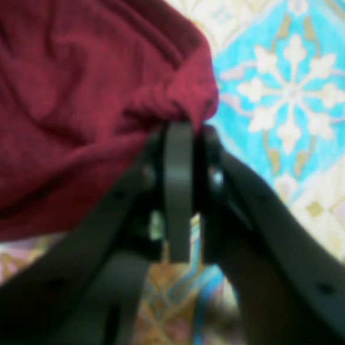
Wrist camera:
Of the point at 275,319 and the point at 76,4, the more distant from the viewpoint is the point at 76,4.
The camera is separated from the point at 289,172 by 17.4 centimetres.
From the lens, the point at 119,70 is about 16.2 centimetres away.
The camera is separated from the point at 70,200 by 16.0 centimetres.
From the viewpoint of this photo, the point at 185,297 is 17.4 centimetres away.
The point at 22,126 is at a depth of 17.0 centimetres.
